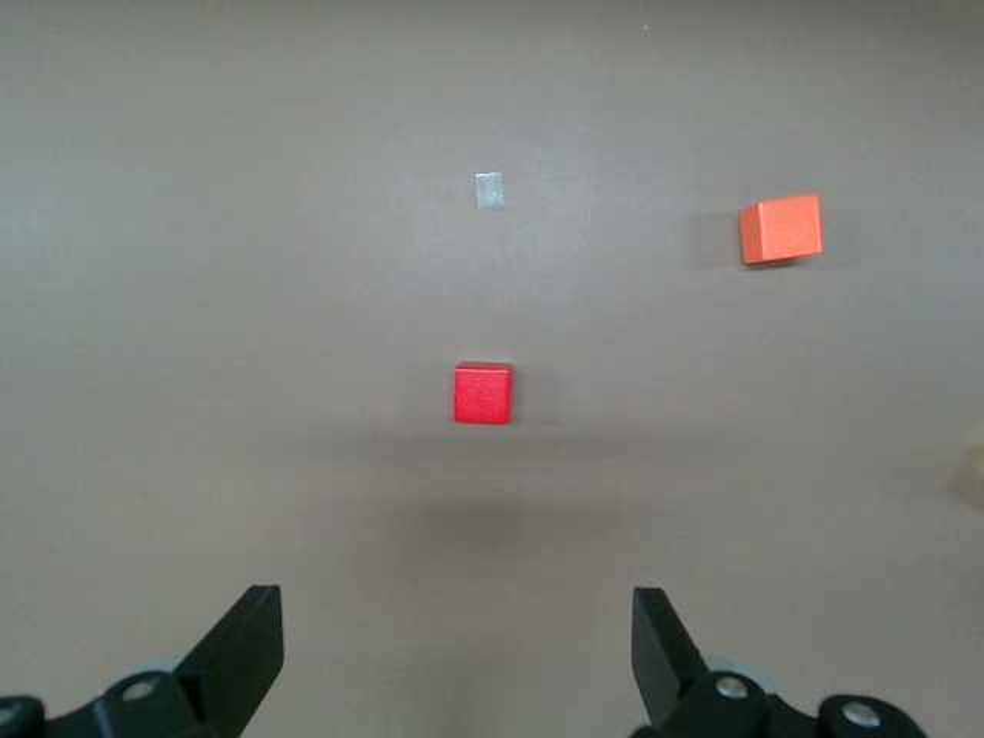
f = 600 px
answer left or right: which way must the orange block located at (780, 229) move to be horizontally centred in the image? left
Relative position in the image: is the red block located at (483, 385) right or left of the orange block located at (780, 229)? left
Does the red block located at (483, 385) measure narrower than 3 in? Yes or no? yes
